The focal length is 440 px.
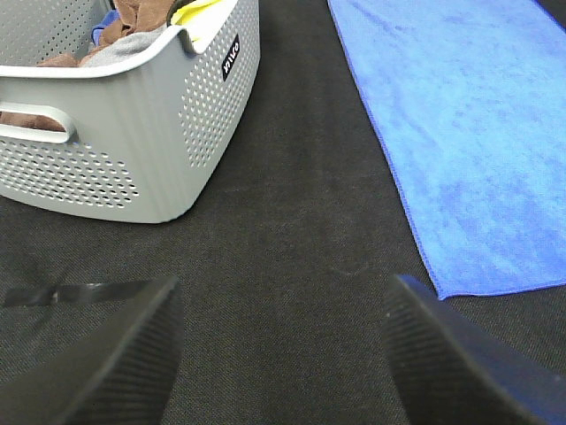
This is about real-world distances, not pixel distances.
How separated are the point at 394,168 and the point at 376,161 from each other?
0.072 feet

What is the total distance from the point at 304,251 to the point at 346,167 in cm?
12.0

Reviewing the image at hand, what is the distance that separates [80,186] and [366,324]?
28.1cm

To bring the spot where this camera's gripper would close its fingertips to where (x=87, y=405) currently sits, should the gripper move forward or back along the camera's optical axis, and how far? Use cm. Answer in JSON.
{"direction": "back", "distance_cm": 5.6}

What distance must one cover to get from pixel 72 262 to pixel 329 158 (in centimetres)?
28.4

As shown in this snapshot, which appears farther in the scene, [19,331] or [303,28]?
[303,28]

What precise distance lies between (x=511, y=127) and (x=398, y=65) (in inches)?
6.68

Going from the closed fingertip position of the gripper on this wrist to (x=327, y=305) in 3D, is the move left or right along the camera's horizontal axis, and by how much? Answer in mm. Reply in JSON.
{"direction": "right", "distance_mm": 40}

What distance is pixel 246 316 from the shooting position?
0.38 meters

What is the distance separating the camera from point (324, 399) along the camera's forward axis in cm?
33.2

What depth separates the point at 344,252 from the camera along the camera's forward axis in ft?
1.36

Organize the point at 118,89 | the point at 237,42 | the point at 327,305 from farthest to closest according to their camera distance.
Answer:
the point at 237,42, the point at 327,305, the point at 118,89

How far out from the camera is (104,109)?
0.32 m

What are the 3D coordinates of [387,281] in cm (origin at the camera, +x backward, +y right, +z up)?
(-39.6, 9.6, -7.9)

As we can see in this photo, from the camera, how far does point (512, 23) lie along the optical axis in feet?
2.19

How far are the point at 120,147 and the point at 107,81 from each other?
0.06 meters

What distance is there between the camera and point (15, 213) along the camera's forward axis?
1.480 feet

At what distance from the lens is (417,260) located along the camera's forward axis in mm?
410

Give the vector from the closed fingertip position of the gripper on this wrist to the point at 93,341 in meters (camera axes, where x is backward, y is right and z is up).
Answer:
(0.037, -0.036, 0.004)

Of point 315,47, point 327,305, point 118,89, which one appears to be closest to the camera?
point 118,89

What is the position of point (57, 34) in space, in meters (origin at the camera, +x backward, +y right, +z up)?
(-0.544, -0.277, 0.195)

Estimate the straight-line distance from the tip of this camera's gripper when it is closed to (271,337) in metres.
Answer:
0.26

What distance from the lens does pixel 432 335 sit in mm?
90

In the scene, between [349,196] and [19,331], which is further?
[349,196]

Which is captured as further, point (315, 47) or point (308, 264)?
point (315, 47)

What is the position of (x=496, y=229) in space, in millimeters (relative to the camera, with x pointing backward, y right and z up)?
(-430, 210, -36)

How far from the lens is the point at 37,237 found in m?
0.43
